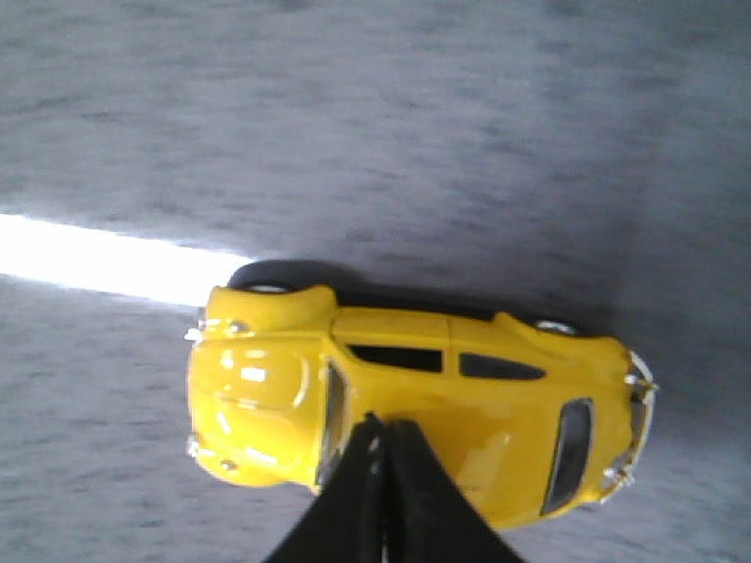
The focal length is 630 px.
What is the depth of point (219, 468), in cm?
13.1
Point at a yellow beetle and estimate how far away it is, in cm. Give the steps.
Location: (535, 411)
Opposite edges: (190, 361), (647, 438)
Apparent size = sqrt((647 - 190)^2 + (438 - 361)^2) = 463 px
Physical size ≈ 9.6 cm
Distance = focal length * physical size / apparent size = 630 * 9.6 / 463 = 13.1 cm
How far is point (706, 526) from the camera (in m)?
0.168
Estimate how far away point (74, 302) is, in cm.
15.4
